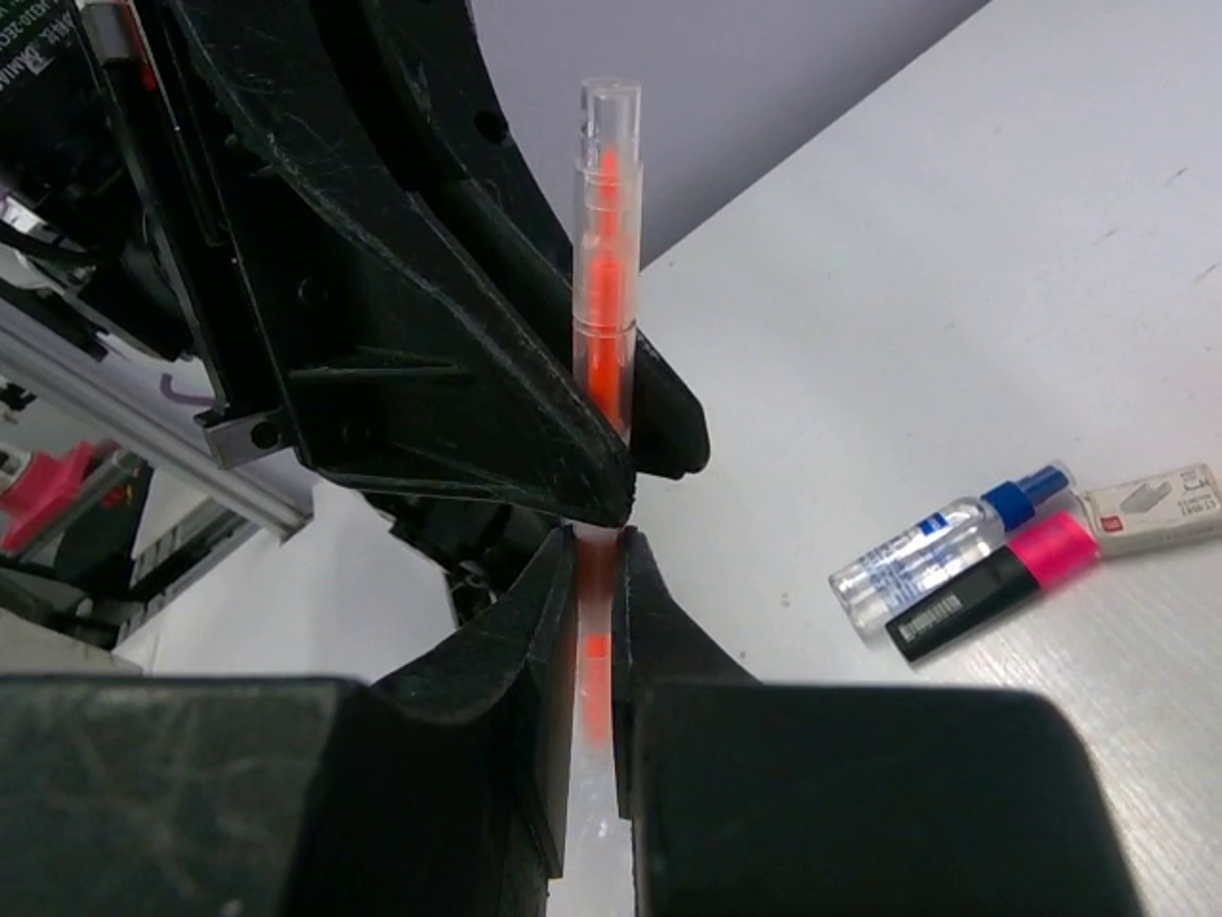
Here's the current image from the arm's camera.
What is the maximum extent of the pink-black highlighter? -> Taking its longest dimension, the pink-black highlighter measures about 10.5cm.
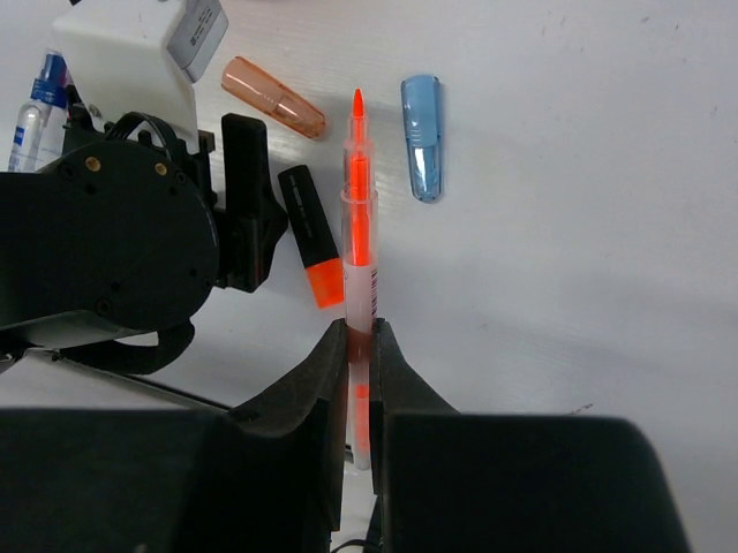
What is the maximum extent of the blue cap at column 421, row 89? -> Taking its longest dimension, the blue cap at column 421, row 89 measures about 8.5cm.
